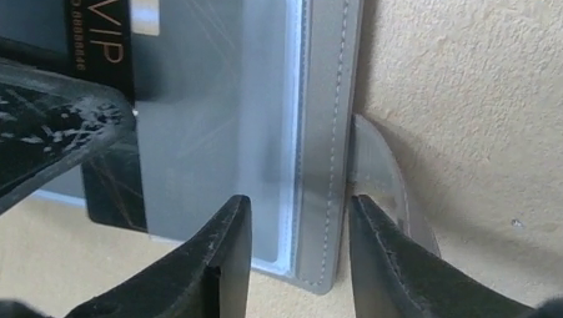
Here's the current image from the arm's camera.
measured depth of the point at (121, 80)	168 mm
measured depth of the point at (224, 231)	113 mm
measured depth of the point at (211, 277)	89 mm
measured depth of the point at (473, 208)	143 mm
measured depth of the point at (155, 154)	174 mm
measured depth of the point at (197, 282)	87 mm
